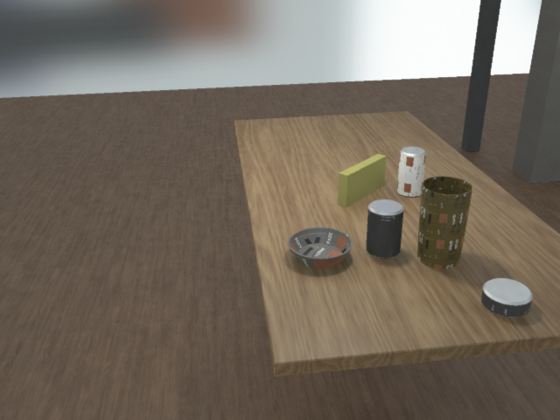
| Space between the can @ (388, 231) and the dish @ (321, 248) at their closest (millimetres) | 34 |
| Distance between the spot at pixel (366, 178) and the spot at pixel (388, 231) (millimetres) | 328 |
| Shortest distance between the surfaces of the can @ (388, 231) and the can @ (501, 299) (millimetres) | 202 |
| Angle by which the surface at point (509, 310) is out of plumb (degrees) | 0 |
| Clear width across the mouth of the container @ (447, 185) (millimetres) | 94 |
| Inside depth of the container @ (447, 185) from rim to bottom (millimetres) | 166 |
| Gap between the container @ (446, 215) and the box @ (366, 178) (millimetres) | 261 |
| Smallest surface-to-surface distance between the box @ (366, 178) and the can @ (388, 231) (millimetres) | 195 |
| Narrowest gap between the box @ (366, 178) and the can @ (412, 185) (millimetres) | 46 |
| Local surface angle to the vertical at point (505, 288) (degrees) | 90 |
